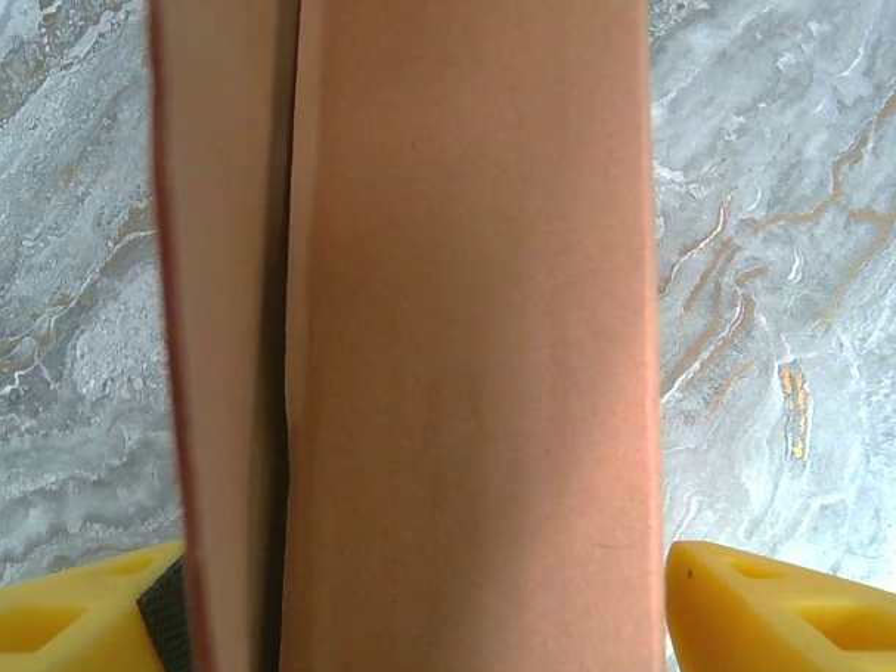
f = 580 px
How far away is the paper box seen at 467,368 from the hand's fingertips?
About 4.3 cm

